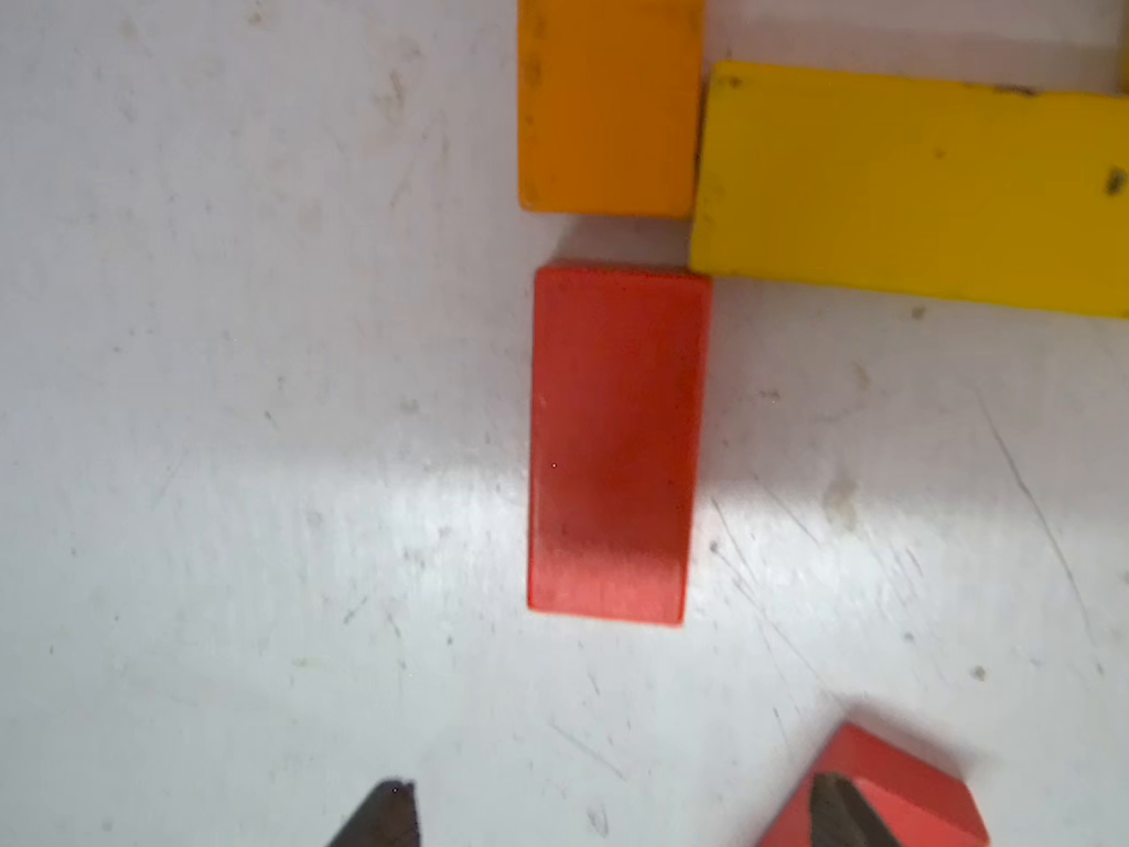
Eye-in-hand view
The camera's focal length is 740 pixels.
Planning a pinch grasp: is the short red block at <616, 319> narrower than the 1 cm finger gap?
no
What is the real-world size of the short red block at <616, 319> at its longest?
around 5.9 cm
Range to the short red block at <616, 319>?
around 12.3 cm
